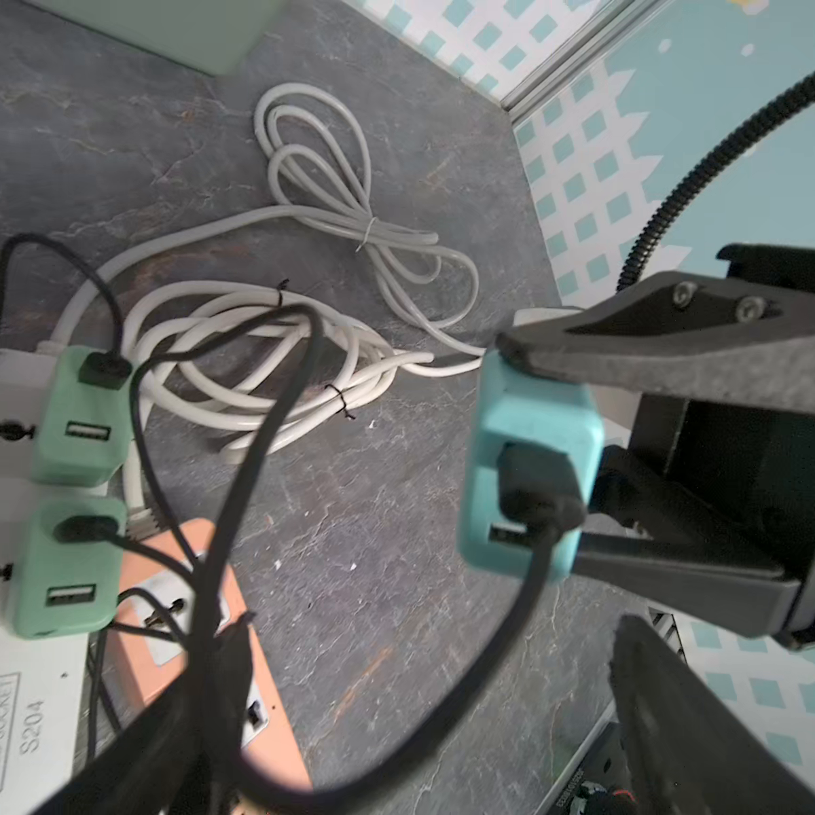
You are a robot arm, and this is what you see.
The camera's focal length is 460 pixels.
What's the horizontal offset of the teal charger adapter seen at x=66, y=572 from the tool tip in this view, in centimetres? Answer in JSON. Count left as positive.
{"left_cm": 11.3}
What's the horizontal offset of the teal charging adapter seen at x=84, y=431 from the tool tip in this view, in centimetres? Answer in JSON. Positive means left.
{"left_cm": 11.8}
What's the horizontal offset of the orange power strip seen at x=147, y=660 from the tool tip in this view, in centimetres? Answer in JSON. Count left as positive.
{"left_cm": 11.5}
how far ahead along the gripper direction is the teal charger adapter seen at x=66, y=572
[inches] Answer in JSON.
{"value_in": 1.6}
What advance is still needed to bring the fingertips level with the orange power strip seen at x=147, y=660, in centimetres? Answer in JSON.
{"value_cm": 5.8}
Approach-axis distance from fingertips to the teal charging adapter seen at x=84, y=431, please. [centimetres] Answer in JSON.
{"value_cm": 7.2}
